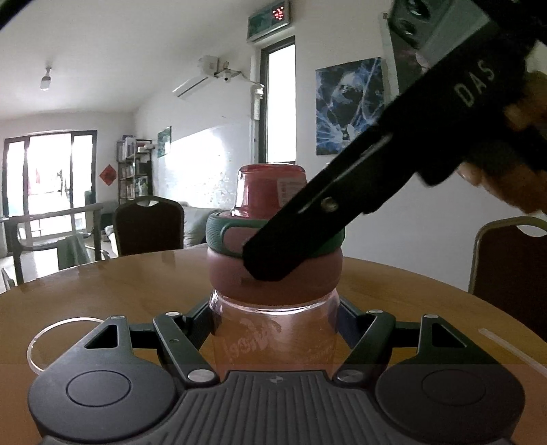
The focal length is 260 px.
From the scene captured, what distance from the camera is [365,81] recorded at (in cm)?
124.1

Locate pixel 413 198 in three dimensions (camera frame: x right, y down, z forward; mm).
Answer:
(735, -213, 1228)

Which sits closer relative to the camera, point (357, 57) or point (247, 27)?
point (357, 57)

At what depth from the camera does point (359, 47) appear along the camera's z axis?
47.10 inches

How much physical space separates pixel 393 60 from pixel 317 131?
708mm

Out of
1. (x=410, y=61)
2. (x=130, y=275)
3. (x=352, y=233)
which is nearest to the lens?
(x=130, y=275)

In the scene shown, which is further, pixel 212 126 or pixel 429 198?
pixel 212 126

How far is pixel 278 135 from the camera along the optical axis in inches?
79.12

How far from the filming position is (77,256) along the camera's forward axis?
0.683m

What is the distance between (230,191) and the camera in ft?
7.770

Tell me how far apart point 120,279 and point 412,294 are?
0.517 meters

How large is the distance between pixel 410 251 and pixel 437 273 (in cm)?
20.9

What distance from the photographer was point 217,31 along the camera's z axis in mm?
2086

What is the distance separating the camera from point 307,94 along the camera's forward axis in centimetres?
156.6

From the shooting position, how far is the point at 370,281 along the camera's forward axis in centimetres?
42.5

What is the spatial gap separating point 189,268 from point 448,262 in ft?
4.208

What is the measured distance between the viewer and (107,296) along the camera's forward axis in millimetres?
333

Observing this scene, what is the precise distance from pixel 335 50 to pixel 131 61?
2.810 metres

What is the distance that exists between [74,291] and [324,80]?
1.725 metres

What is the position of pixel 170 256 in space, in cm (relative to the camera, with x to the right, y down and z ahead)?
(-25.6, 4.4, 56.7)

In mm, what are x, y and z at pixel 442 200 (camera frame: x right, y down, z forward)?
(857, -194, 1120)

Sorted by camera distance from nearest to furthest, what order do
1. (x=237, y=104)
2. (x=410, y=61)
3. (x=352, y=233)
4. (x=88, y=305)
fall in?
(x=88, y=305) → (x=410, y=61) → (x=352, y=233) → (x=237, y=104)

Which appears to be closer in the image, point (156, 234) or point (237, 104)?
point (156, 234)
